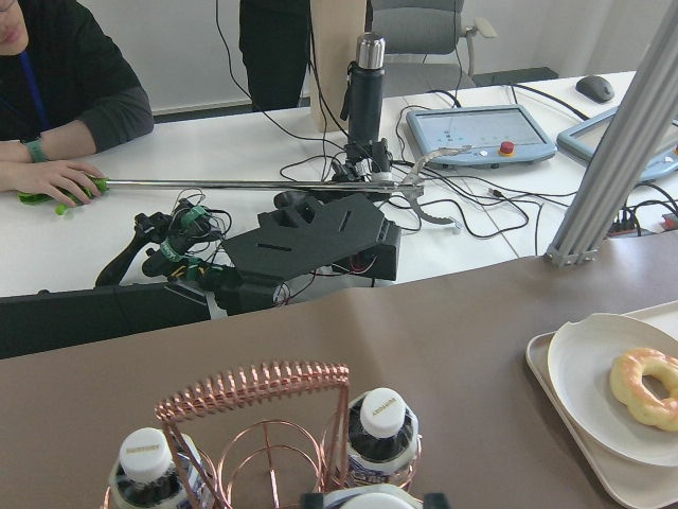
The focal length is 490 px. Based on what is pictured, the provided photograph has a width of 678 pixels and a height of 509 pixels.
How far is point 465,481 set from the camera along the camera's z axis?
518 millimetres

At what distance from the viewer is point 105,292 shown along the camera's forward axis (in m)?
0.62

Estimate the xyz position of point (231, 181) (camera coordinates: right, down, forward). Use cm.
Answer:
(-20.9, -14.6, 95.5)

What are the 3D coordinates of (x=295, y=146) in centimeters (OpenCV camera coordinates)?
(-10.0, -24.9, 110.9)

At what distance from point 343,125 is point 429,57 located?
134.8 cm

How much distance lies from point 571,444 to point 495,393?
0.10 m

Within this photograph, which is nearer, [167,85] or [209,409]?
[209,409]

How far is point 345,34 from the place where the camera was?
3.285 ft

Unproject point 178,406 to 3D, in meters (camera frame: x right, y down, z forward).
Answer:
(-0.077, 0.071, 0.235)

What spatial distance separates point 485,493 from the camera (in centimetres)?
51.0

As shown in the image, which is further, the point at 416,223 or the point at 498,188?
the point at 498,188

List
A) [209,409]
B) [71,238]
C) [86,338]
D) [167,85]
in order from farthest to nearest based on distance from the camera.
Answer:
[167,85], [71,238], [86,338], [209,409]

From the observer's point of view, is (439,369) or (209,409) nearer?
(209,409)

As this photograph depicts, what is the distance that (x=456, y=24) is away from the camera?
2.05 m

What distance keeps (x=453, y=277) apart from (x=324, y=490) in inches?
15.05

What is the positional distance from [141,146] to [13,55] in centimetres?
28.2

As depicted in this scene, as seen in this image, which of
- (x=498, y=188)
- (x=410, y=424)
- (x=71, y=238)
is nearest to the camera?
(x=410, y=424)

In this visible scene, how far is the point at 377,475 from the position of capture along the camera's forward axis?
35.6 cm

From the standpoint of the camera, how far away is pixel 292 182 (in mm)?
937

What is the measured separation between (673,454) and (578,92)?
1.07 meters

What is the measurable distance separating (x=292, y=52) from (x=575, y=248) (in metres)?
0.94

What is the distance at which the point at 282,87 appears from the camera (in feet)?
4.57

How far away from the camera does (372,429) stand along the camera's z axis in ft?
1.11
